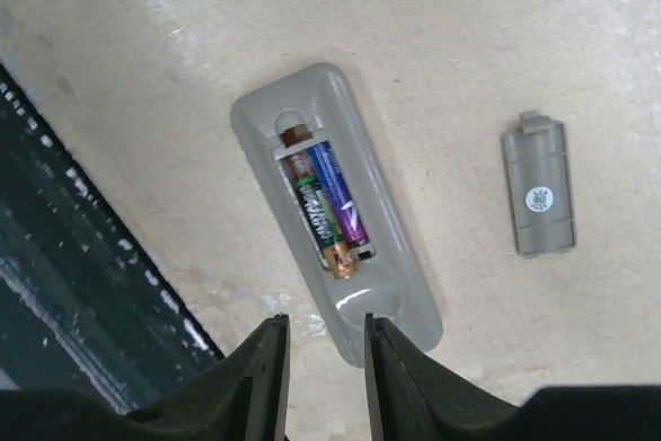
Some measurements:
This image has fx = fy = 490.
gap fingertips the grey battery cover seen at <535, 143> ... 114 mm
TCP approach offset of the bluish-purple battery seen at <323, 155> ... 68 mm
side shift to align with the bluish-purple battery ... 2 mm to the left
